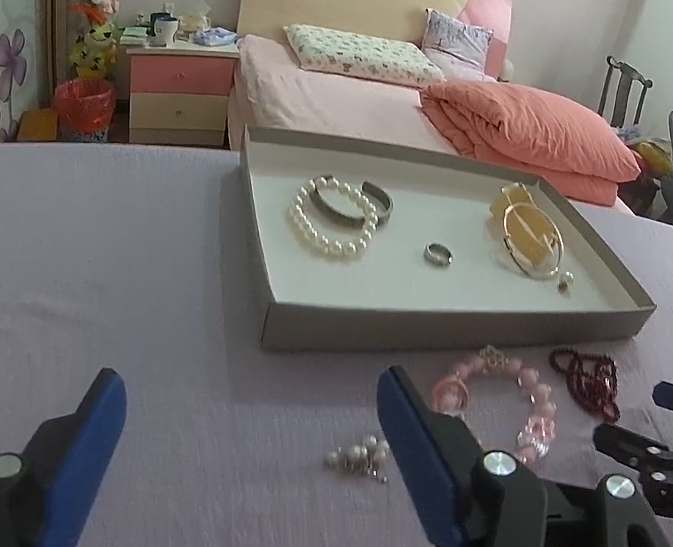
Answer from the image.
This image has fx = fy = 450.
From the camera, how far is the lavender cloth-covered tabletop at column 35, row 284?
0.22 meters
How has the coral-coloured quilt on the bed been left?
Folded in a pile
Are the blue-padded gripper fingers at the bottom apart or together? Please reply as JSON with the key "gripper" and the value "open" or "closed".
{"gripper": "open"}
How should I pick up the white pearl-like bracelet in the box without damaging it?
Lift it gently by a few beads and avoid pulling on it, so the string doesn't stretch or snap.
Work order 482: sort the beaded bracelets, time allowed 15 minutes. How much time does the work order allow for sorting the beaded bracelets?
The work order allows 15 minutes.
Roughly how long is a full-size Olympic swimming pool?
An Olympic swimming pool is 50 metres long.
